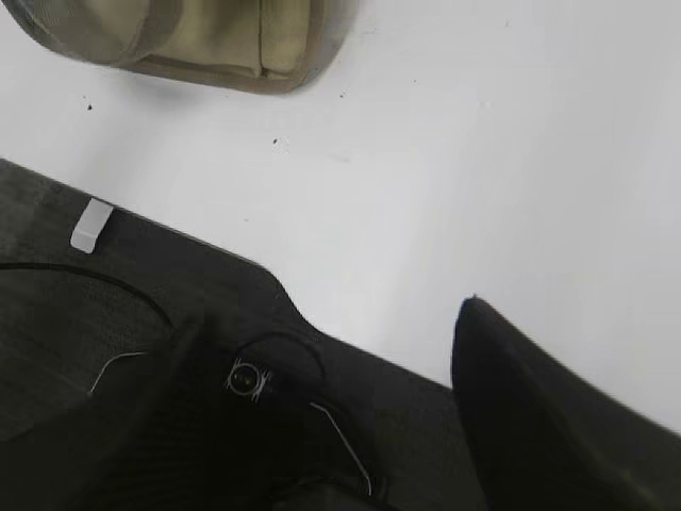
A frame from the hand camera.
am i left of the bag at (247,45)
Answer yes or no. no
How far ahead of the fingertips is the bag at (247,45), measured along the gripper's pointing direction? 10.6 in
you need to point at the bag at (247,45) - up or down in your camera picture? up
